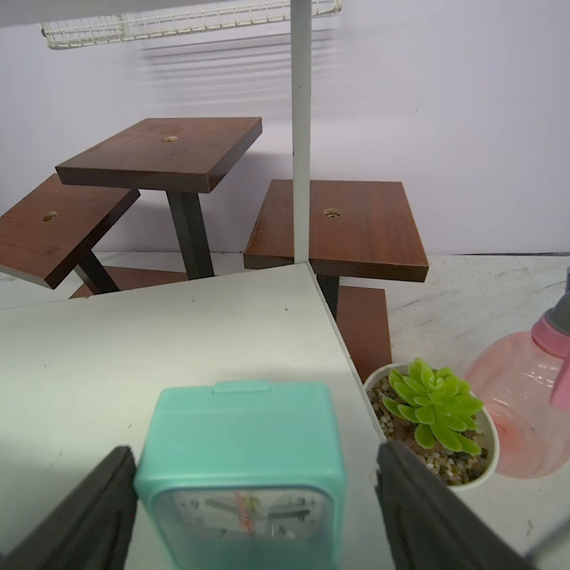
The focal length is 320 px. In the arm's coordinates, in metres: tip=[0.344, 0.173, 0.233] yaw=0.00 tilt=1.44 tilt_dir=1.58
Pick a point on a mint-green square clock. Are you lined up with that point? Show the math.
Mint-green square clock: pixel (239, 483)
Spot straight below the gripper: (256, 460)
Error right in the image: about -0.004 m
Error up in the image: about -0.008 m
Image right, in the arm's axes = (cos(yaw), sin(yaw)) = (cos(0.00), sin(0.00)) = (1.000, 0.000)
Image up, in the arm's axes = (-sin(yaw), cos(yaw)) = (0.000, 1.000)
Move = error right * image right + error up * image up = -0.004 * (1.000, 0.000) + (-0.008) * (0.000, 1.000) = (-0.004, -0.008) m
Target = tip + move = (0.344, 0.173) + (-0.004, -0.008) = (0.340, 0.165) m
Distance to move = sqrt((-0.004)^2 + (-0.008)^2) = 0.009 m
Lined up (within 0.02 m)? 0.009 < 0.02, so yes
